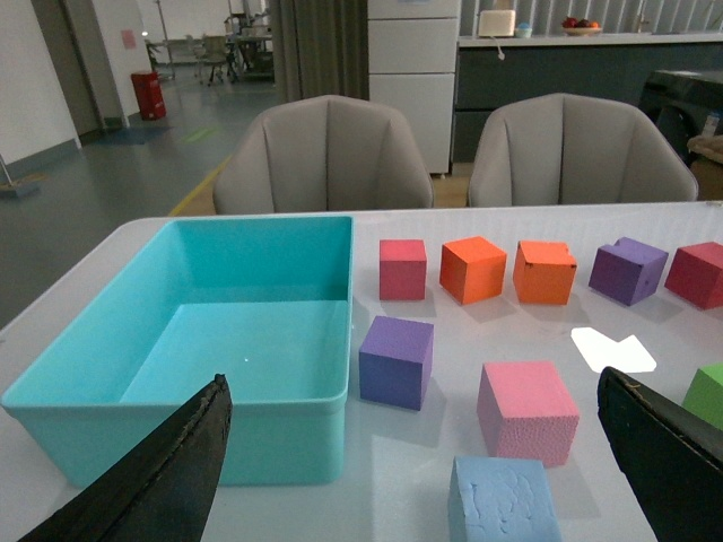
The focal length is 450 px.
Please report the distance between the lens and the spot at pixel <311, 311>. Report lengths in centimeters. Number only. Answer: 57.1
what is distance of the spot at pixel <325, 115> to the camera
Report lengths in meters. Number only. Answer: 1.041
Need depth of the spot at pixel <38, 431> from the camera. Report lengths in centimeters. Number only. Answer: 31.3
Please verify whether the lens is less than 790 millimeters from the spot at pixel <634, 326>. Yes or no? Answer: Yes
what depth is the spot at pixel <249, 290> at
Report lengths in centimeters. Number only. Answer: 61.0
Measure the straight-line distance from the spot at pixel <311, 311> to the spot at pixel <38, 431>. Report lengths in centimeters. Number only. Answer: 31.2
